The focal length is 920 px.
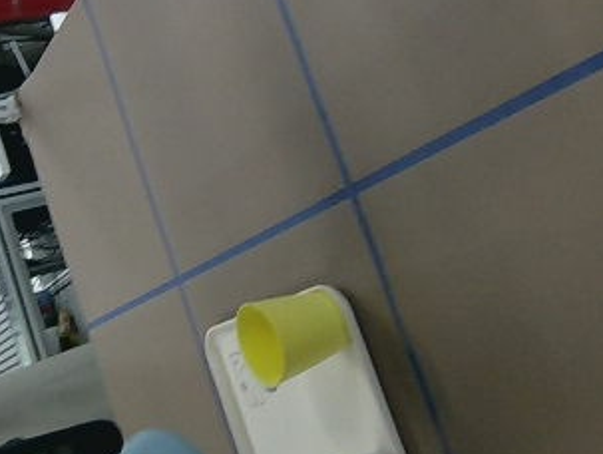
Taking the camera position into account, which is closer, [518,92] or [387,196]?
[518,92]

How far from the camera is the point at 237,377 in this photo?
3.462 feet

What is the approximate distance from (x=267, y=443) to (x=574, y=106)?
585 millimetres

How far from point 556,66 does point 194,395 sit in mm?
725

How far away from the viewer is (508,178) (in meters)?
0.64

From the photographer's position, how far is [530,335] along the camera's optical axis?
0.67 metres

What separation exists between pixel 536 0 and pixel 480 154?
118 mm

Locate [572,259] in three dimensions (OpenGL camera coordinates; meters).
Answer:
(0.174, -0.021, -0.616)

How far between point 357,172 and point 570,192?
21.7cm

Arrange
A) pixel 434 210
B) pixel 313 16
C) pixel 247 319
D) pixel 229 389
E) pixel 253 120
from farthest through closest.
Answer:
1. pixel 229 389
2. pixel 253 120
3. pixel 247 319
4. pixel 313 16
5. pixel 434 210

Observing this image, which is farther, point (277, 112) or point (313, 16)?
point (277, 112)

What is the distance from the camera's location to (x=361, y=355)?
832 mm

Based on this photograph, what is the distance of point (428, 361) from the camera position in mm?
765

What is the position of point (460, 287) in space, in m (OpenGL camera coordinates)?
(0.119, -0.045, -0.711)

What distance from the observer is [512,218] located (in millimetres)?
651

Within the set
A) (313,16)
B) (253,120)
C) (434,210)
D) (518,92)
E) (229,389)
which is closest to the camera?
(518,92)

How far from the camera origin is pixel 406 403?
31.72 inches

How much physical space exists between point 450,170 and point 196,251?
45.3 cm

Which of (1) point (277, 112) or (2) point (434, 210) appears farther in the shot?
(1) point (277, 112)

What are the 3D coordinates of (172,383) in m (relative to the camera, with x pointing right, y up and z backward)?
(-0.171, -0.206, -1.218)

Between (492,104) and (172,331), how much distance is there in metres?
0.65

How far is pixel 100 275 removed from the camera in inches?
53.49

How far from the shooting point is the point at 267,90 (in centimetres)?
86.4
